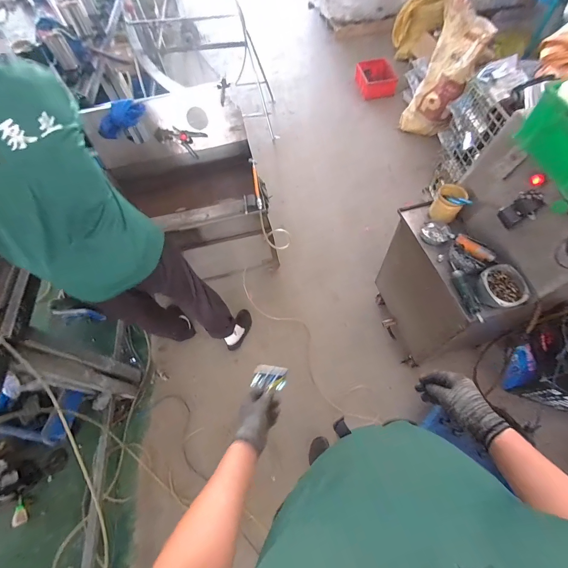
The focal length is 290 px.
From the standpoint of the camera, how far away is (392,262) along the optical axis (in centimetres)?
146.3

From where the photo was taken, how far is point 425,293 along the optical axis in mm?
1363

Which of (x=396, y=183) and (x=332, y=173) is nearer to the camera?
(x=396, y=183)

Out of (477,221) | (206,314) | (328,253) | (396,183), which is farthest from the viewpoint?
(396,183)

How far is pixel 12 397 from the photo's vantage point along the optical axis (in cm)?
131.8

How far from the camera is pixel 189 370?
1608 mm

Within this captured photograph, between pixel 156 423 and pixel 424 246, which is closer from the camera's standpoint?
pixel 424 246

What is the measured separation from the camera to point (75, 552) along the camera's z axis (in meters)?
1.255

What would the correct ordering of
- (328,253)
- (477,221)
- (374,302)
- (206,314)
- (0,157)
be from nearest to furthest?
(0,157) < (477,221) < (206,314) < (374,302) < (328,253)

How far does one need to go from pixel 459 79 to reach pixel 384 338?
1.876 m

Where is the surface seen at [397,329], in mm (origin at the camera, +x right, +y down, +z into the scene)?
(620, 246, 1568)

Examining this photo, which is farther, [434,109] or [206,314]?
[434,109]

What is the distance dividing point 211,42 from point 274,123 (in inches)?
27.72

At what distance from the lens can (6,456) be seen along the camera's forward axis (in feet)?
4.669

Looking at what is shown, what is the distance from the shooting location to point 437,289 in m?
1.300

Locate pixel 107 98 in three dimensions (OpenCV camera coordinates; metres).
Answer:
(-1.107, -1.168, 1.894)

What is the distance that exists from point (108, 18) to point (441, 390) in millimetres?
2822

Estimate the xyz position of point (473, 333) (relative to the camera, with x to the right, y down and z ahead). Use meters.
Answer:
(0.968, 0.251, 1.456)

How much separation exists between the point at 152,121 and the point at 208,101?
0.268m

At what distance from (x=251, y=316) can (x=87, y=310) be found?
94.0 centimetres

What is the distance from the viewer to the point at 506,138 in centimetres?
91.4

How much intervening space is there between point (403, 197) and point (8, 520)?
274.0 centimetres

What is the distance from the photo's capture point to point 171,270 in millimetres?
1134
